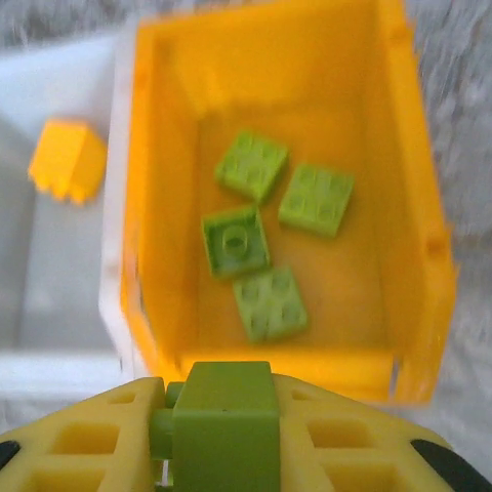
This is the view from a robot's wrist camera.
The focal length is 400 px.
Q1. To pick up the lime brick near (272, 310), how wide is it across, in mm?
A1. I'd estimate 31 mm.

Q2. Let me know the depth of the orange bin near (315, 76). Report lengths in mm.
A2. The camera is 216 mm from the orange bin near (315, 76).

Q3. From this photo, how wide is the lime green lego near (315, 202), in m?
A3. Around 0.031 m, I'd say.

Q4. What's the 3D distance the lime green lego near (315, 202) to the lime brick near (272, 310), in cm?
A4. Somewhere around 6.0 cm.

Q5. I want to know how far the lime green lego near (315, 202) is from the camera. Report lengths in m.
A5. Approximately 0.208 m.

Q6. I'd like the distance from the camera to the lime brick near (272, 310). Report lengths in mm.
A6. Estimated at 200 mm.

